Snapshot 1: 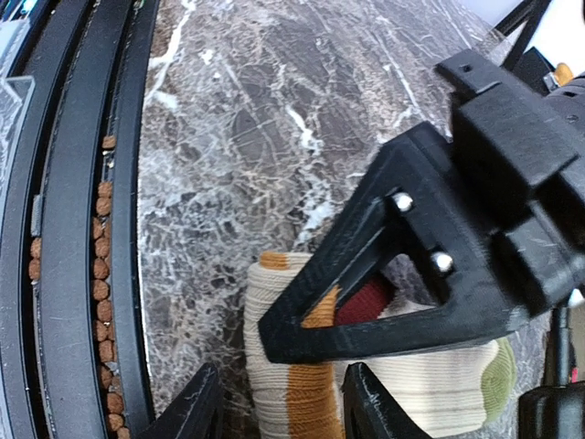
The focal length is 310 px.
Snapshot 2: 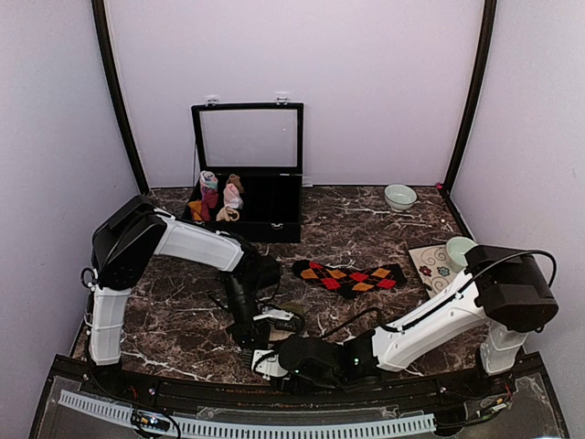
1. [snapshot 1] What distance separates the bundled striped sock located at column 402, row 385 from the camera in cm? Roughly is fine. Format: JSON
{"estimate_cm": 13}
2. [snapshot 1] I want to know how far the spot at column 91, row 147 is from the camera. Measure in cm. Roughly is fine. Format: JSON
{"estimate_cm": 12}
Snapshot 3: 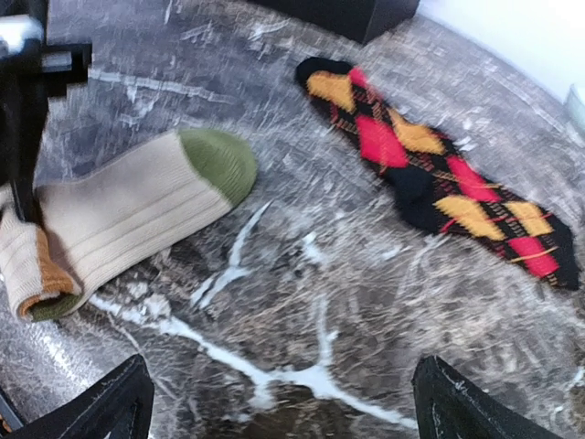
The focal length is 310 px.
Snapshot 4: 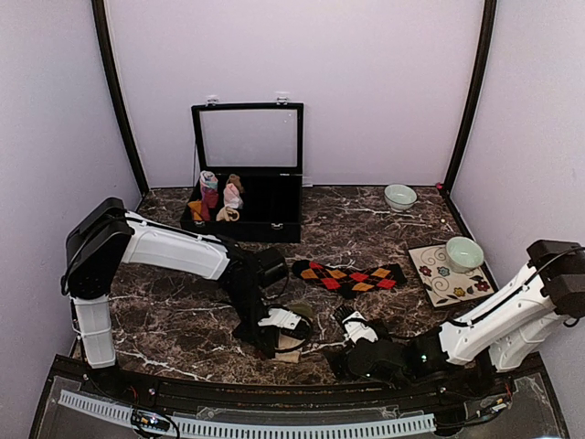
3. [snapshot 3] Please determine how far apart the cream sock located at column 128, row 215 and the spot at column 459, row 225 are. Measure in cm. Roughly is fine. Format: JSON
{"estimate_cm": 20}
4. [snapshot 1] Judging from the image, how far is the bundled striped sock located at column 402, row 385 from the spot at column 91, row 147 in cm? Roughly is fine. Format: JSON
{"estimate_cm": 18}
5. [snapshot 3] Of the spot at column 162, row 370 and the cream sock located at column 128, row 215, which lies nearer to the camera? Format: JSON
{"estimate": "spot at column 162, row 370"}
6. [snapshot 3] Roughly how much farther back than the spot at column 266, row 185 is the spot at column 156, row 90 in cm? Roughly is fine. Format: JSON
{"estimate_cm": 4}
